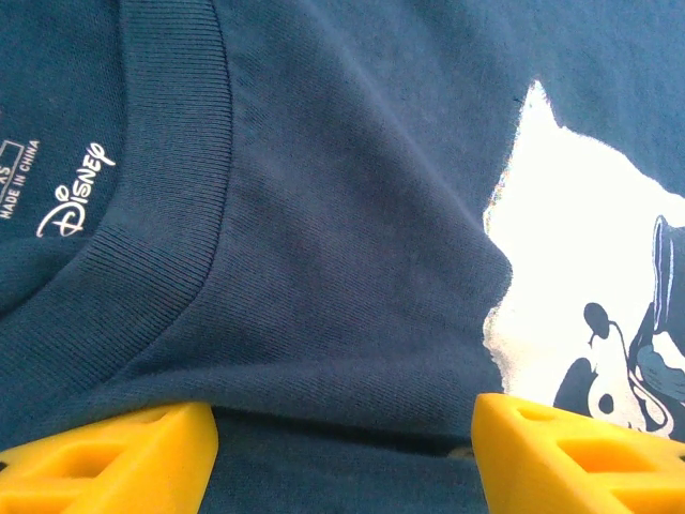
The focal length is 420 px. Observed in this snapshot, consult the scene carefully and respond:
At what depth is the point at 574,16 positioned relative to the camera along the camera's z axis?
6.28 inches

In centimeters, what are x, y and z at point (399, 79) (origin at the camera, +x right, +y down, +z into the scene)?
(1.9, -5.3, 12.3)

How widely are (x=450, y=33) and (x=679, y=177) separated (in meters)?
0.130

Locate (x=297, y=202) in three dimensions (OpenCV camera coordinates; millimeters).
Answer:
(-9, -13, 97)

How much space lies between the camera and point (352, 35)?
11.6 cm

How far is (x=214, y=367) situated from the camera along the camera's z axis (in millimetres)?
86

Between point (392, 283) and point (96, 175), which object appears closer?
point (96, 175)

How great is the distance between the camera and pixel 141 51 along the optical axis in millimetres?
92

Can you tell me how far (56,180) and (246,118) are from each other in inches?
1.65

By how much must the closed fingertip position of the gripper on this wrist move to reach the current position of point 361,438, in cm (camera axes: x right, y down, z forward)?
(0.5, 0.7, 0.6)

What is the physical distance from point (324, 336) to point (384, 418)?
0.075 ft

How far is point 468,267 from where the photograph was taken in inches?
4.63

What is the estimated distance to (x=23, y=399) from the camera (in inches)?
3.04

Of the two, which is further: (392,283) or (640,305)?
(640,305)

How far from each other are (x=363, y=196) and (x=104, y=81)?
0.065 metres

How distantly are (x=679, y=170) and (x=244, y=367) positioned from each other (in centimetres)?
20.4

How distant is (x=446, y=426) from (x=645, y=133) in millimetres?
157

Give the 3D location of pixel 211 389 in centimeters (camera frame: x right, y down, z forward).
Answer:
(-2.4, 2.6, 8.2)

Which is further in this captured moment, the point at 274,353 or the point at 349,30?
the point at 349,30

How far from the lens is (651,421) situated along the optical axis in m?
0.161

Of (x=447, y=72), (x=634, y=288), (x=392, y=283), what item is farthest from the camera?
(x=634, y=288)

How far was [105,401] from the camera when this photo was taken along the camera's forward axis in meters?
0.079

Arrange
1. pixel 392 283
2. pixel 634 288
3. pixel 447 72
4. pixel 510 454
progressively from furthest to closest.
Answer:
pixel 634 288 → pixel 447 72 → pixel 392 283 → pixel 510 454

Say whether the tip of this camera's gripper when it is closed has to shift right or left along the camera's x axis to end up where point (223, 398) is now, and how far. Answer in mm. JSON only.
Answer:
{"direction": "left", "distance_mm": 23}

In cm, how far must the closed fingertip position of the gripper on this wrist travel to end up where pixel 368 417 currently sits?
0.6

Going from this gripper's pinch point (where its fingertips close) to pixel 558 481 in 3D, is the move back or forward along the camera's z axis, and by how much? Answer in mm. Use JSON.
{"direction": "back", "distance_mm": 33}

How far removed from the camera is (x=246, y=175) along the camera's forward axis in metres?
0.095
